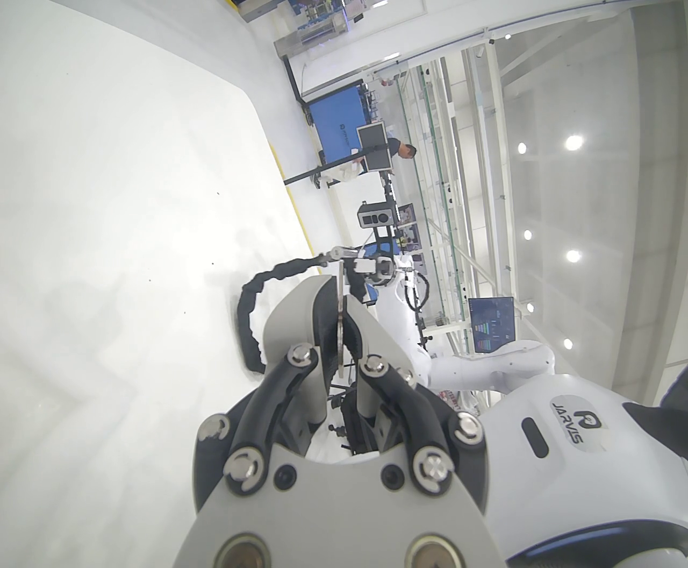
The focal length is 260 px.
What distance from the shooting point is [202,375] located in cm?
30.1

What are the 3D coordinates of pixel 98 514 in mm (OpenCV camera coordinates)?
(-181, 163, 168)

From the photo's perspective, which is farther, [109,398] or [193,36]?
[193,36]

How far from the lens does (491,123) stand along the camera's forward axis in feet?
13.615

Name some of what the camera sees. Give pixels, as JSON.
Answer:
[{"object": "key", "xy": [341, 293]}]

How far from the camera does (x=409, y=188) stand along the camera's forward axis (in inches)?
217.97

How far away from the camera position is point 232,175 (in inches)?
18.53

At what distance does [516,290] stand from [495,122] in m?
2.974

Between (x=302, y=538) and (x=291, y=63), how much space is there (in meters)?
5.184

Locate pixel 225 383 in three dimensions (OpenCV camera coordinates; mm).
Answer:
(-151, 115, 334)

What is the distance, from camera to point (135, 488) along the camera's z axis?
0.200 m

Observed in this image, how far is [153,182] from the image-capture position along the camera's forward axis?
0.967 feet

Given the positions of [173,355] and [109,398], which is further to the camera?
[173,355]

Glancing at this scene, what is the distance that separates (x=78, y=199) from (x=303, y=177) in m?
2.670

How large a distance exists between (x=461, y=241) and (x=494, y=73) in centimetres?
298.2

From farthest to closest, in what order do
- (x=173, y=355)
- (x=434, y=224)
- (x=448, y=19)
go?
(x=434, y=224) → (x=448, y=19) → (x=173, y=355)

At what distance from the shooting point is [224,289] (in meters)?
0.378

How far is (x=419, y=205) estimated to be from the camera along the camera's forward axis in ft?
18.571
